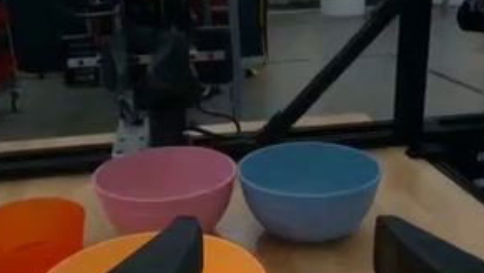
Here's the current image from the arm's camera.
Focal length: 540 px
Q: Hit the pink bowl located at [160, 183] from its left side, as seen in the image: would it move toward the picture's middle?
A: Yes.
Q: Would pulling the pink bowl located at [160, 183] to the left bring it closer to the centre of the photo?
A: No.
